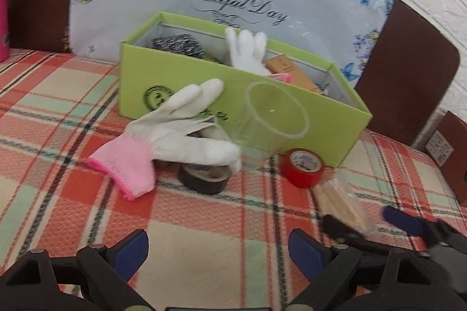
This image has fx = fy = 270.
Input: If x increases rightward in the image, is the image x of the red tape roll @ (302,167) minus the image x of the pink cuff @ (126,158) positive or negative?
1. negative
2. positive
Output: 2
Input: Should someone behind the camera, looking the same way, grab the white glove @ (159,135) with their left or right hand if they want to reach across their body?
1. left
2. right
Output: 2
Input: To widen the gap between the pink cuff @ (126,158) and the red tape roll @ (302,167) by moving only the pink cuff @ (126,158), should it be shoved right or left in the image?
1. left
2. right
Output: 1
